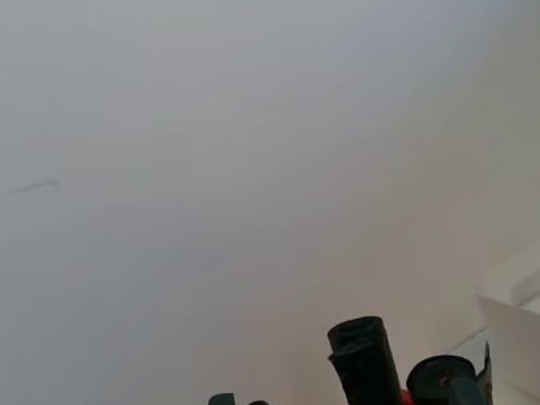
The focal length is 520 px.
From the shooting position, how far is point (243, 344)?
1.692 feet

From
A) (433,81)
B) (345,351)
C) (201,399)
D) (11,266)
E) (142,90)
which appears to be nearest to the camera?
(345,351)

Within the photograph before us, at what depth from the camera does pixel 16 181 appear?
17.39 inches

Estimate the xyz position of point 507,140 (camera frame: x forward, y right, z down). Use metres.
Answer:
(0.619, 0.291, -0.077)

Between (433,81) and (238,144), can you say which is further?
(433,81)

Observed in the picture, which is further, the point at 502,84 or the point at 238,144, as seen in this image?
the point at 502,84

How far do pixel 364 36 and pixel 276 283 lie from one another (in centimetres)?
27.0

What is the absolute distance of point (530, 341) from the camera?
453 millimetres

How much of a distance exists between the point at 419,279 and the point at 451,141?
0.164m

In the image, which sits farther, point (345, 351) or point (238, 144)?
point (238, 144)

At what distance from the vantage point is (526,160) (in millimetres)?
632

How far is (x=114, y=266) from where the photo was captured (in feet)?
1.544

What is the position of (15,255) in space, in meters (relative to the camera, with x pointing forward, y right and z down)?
(0.443, -0.206, 0.044)

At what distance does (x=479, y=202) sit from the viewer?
24.07 inches

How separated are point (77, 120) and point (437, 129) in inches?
14.61

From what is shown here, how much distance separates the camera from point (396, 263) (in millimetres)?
574

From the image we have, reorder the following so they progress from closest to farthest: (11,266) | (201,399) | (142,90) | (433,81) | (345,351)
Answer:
(345,351) < (11,266) < (142,90) < (201,399) < (433,81)

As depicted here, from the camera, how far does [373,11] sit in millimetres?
546

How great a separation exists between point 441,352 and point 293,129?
0.320 meters

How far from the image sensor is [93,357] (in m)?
0.467

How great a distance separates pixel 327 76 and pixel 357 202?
133 millimetres

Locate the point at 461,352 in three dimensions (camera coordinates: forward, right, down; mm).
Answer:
(599, 229, 180)

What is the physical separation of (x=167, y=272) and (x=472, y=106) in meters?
0.391
